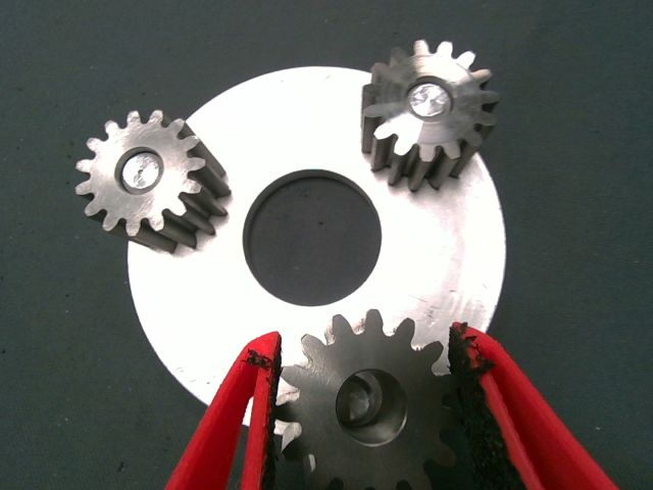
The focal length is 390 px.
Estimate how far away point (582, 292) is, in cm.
14.1
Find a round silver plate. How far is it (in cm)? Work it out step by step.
Position in the image: (287, 121)
Edges: (129, 264), (490, 177)
Size in pixels = √((490 − 129)² + (264 − 177)²) = 371 px
Physical size ≈ 13.6 cm
Distance = focal length × physical size ÷ size in pixels = 390 × 13.6 ÷ 371 = 14.3 cm
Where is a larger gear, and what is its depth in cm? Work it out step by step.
Position in the image: (370, 413)
Edges: (295, 399), (442, 399)
Size in pixels = 442 − 295 = 147 px
Physical size ≈ 3.4 cm
Distance = focal length × physical size ÷ size in pixels = 390 × 3.4 ÷ 147 = 9.0 cm
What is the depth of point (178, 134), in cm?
12.3
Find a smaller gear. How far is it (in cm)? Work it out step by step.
Position in the image: (153, 188)
Edges: (130, 239), (179, 119)
Size in pixels = √((179 − 130)² + (239 − 119)²) = 130 px
Physical size ≈ 4.1 cm
Distance = focal length × physical size ÷ size in pixels = 390 × 4.1 ÷ 130 = 12.3 cm
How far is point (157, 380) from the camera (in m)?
0.14
